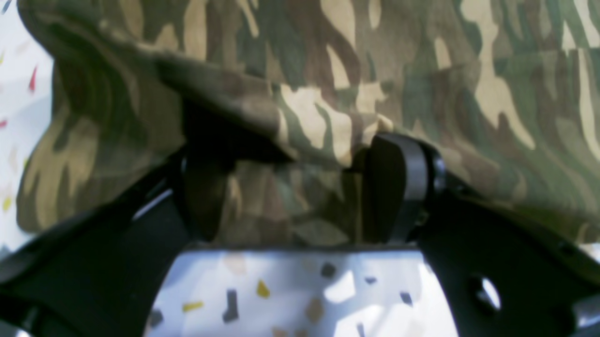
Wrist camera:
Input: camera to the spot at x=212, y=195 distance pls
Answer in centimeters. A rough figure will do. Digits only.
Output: 9
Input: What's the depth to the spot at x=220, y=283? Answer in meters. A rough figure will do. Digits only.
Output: 0.11
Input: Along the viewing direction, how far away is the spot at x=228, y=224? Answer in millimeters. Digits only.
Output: 98
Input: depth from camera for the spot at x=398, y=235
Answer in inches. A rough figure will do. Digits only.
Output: 3
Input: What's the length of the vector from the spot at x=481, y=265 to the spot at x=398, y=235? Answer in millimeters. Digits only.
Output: 23
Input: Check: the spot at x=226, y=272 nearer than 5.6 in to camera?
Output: Yes.
